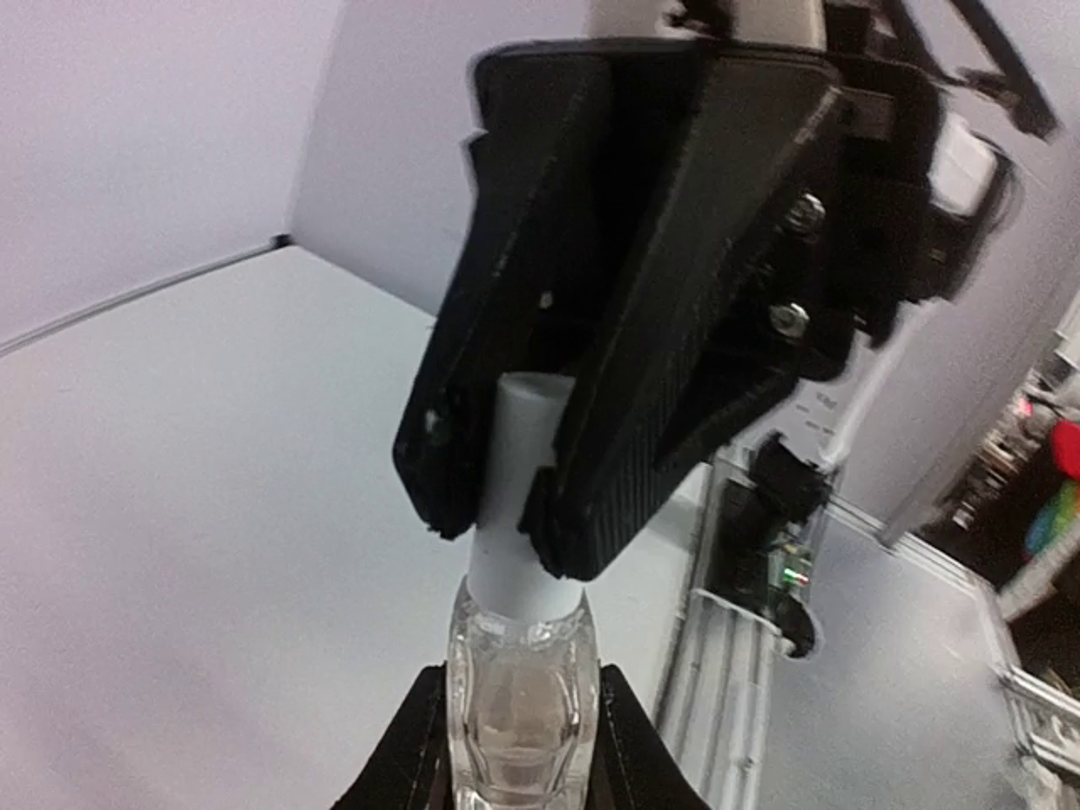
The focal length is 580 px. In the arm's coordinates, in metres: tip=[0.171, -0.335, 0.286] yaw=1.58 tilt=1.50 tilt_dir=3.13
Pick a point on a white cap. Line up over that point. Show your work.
White cap: at (512, 586)
Going straight down, the gripper lands at: (527, 685)
Error right in the picture ≈ -0.013 m
Error up in the picture ≈ -0.005 m, ignoring height (the point only appears above the landing spot because of the viewpoint)
Picture right, in the arm's axes = (cos(yaw), sin(yaw)) = (cos(1.58), sin(1.58)) = (-0.009, 1.000)
Picture up, in the arm's axes = (-sin(yaw), cos(yaw)) = (-1.000, -0.009)
Move = error right · picture right + error up · picture up = -0.013 · (-0.009, 1.000) + (-0.005) · (-1.000, -0.009) = (0.005, -0.013) m
New position = tip + move = (0.171, -0.335) + (0.005, -0.013) = (0.176, -0.348) m
Length of the move = √(0.005² + (-0.013)²) = 0.014 m
Lined up already (within 0.02 m)? 0.014 < 0.02, so yes
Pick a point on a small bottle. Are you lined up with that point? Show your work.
Small bottle: at (523, 667)
Going straight down, the gripper lands at: (527, 685)
Error right in the picture ≈ -0.009 m
Error up in the picture ≈ -0.013 m, ignoring height (the point only appears above the landing spot because of the viewpoint)
Picture right, in the arm's axes = (cos(yaw), sin(yaw)) = (cos(1.58), sin(1.58)) = (-0.009, 1.000)
Picture up, in the arm's axes = (-sin(yaw), cos(yaw)) = (-1.000, -0.009)
Move = error right · picture right + error up · picture up = -0.009 · (-0.009, 1.000) + (-0.013) · (-1.000, -0.009) = (0.013, -0.009) m
New position = tip + move = (0.171, -0.335) + (0.013, -0.009) = (0.184, -0.344) m
Length of the move = √(0.013² + (-0.009)²) = 0.016 m
Lined up (within 0.02 m)? 0.016 < 0.02, so yes
